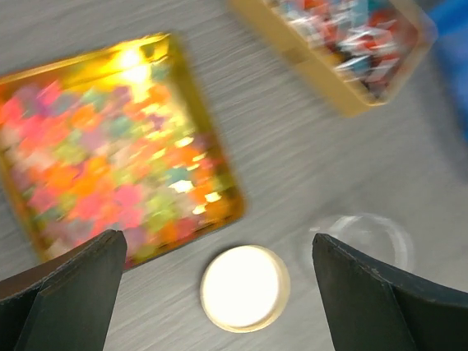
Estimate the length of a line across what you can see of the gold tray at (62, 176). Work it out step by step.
Physical span ≈ 18.4 cm
Edges: (67, 58), (148, 259)
Span in the image = √((148 − 67)² + (259 − 58)²) = 217 px
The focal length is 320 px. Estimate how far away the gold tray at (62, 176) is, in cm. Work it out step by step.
Distance from the camera = focal length × physical span / span in the image = 320 × 18.4 / 217 = 27.1 cm
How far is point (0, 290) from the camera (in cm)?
7.9
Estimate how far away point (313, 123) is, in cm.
35.3
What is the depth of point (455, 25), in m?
0.358
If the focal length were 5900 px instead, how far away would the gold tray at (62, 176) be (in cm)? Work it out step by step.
Distance from the camera = focal length × physical span / span in the image = 5900 × 18.4 / 217 = 500.3 cm
